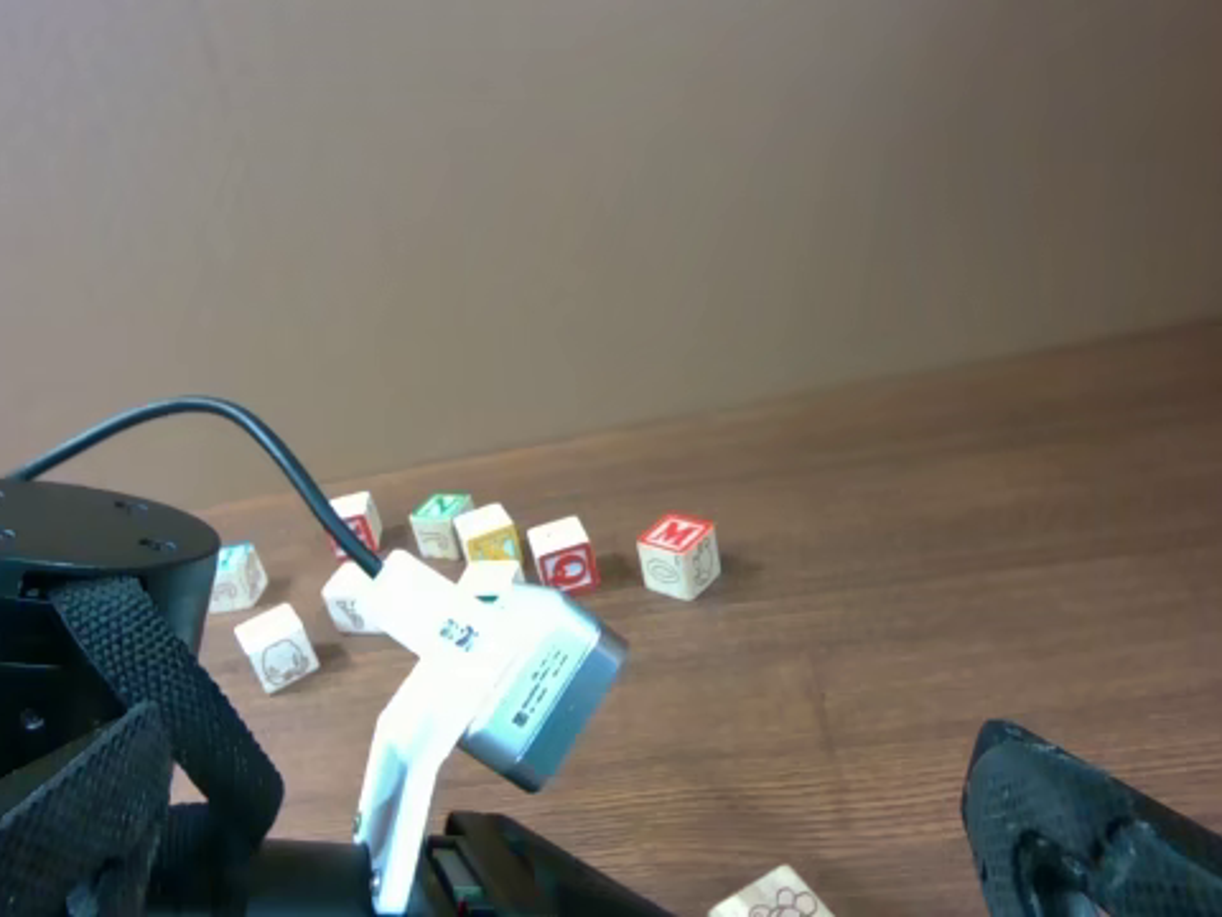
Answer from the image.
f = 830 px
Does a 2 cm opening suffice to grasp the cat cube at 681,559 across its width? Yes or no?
No
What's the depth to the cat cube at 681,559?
Depth: 0.419 m.
